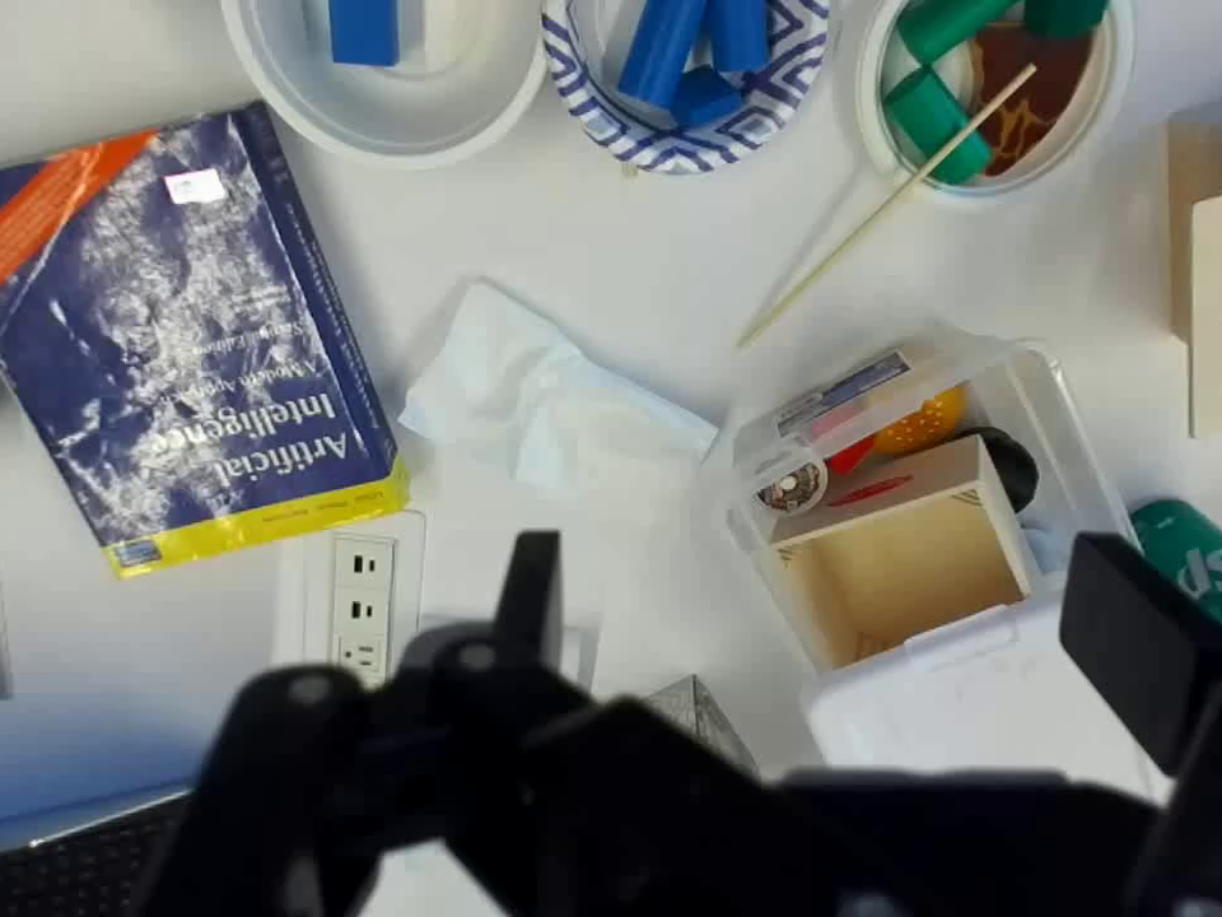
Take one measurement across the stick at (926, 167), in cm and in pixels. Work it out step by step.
Actual size ≈ 22.3 cm
Edges: (737, 348), (1034, 65)
Size in pixels = √((1034 − 737)² + (348 − 65)²) = 410 px
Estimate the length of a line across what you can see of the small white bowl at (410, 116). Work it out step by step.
Actual size ≈ 13.8 cm
Edges: (256, 84), (539, 84)
Size in pixels = 539 − 256 = 283 px
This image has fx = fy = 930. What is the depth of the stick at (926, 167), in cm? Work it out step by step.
Depth = focal length × actual size ÷ size in pixels = 930 × 22.3 ÷ 410 = 50.6 cm
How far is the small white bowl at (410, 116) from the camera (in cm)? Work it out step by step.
Depth = focal length × actual size ÷ size in pixels = 930 × 13.8 ÷ 283 = 45.3 cm
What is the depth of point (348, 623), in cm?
67.3
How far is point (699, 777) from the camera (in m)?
0.087
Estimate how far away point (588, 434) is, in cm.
61.2
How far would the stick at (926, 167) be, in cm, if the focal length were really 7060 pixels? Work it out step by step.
Depth = focal length × actual size ÷ size in pixels = 7060 × 22.3 ÷ 410 = 384.0 cm
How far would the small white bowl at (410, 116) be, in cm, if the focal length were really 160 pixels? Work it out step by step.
Depth = focal length × actual size ÷ size in pixels = 160 × 13.8 ÷ 283 = 7.8 cm
